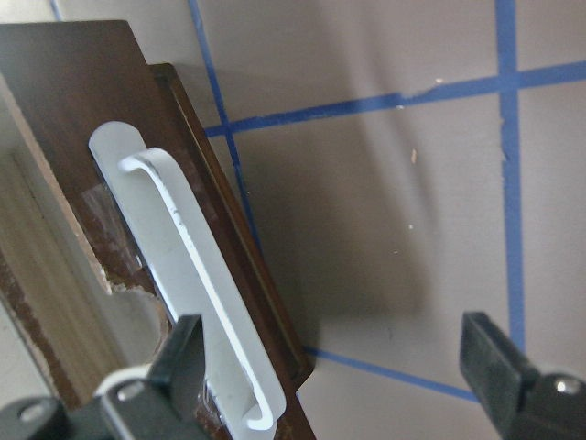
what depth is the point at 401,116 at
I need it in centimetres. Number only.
27.8
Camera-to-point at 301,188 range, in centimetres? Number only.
35.7
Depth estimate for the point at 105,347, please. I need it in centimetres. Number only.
30.7
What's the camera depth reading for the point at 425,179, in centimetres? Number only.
28.6
